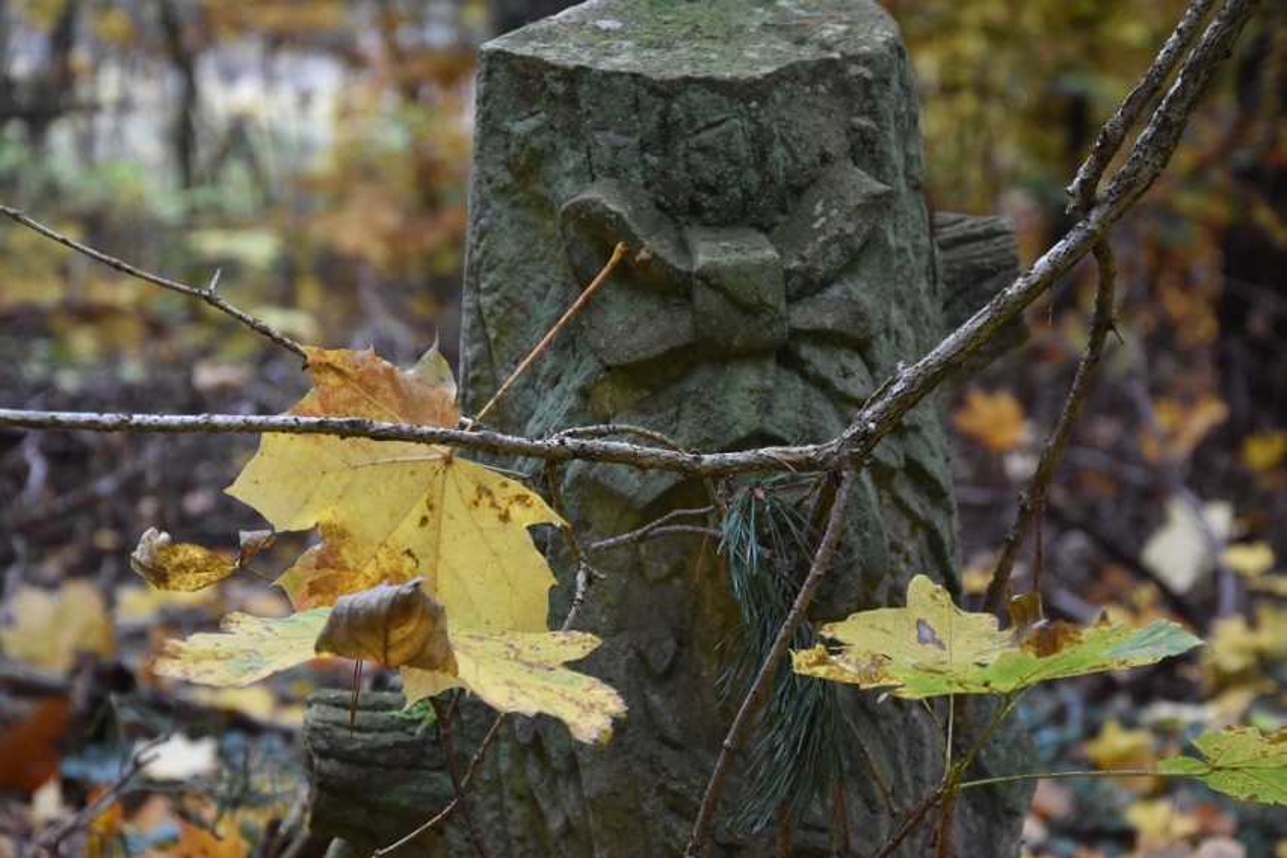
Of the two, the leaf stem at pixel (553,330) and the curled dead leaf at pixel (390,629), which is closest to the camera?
the curled dead leaf
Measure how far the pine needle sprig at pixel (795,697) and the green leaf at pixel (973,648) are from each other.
about 3.6 inches
